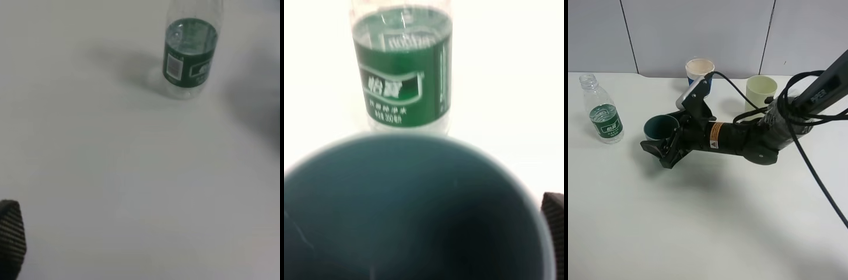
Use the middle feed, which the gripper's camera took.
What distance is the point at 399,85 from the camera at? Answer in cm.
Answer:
The point at 399,85 sits about 21.0 centimetres away.
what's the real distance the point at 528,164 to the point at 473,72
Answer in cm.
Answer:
13.0 centimetres or so.
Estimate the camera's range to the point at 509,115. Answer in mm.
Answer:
The point at 509,115 sits about 291 millimetres away.
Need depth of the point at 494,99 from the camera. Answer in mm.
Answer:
It's 311 millimetres away.
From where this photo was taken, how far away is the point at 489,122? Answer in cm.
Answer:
Roughly 28.5 centimetres.
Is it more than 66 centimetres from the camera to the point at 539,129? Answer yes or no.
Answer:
no
